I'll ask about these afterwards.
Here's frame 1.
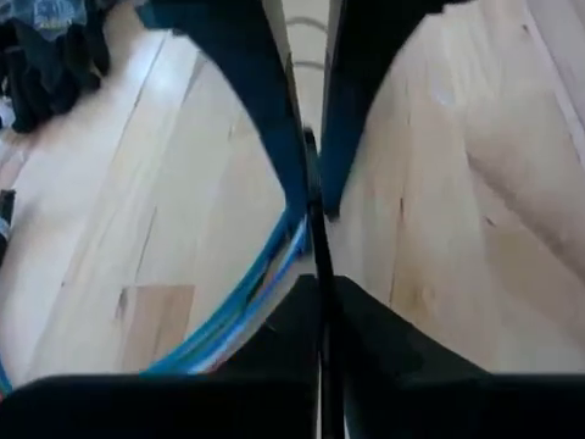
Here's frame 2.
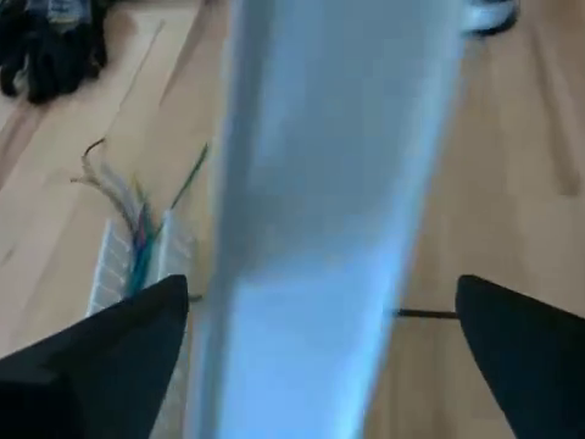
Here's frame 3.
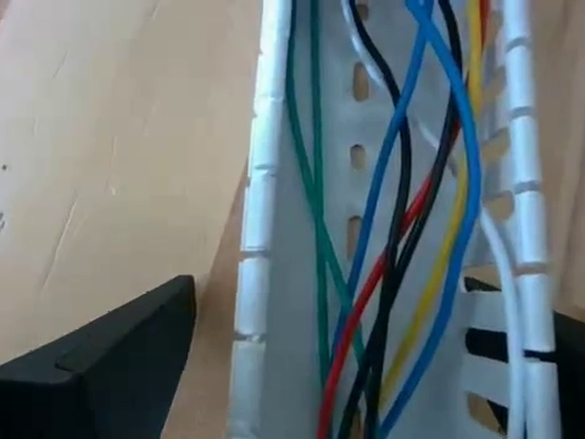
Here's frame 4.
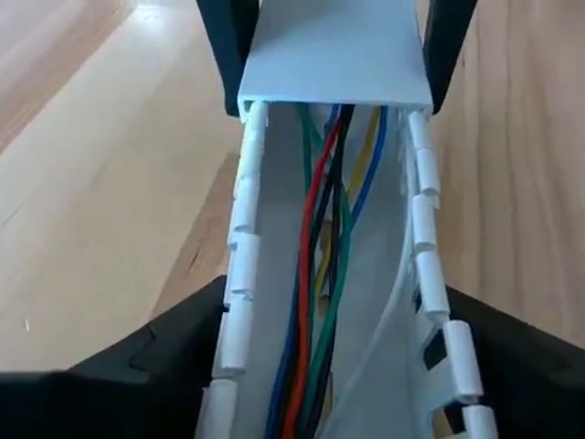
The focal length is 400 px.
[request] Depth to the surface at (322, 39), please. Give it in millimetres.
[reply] approx. 131 millimetres
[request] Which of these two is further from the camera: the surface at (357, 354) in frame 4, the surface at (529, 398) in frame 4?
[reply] the surface at (357, 354) in frame 4
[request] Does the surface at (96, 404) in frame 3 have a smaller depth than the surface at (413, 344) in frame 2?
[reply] yes
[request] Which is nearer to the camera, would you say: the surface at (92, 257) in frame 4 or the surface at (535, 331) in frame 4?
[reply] the surface at (535, 331) in frame 4
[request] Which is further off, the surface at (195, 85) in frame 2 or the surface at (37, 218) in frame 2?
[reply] the surface at (195, 85) in frame 2
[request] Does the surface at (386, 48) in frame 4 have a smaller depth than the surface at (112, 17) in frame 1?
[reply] yes
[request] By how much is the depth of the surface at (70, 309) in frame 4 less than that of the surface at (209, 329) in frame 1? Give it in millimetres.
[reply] 51 millimetres
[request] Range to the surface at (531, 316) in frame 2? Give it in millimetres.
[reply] approx. 79 millimetres
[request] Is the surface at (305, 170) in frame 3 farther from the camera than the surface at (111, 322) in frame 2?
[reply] yes
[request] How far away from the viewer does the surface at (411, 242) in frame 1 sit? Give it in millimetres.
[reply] approx. 193 millimetres
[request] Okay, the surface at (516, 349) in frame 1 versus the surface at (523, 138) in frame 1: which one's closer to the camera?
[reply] the surface at (516, 349) in frame 1
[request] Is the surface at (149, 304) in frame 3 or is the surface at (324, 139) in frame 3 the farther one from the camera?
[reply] the surface at (324, 139) in frame 3
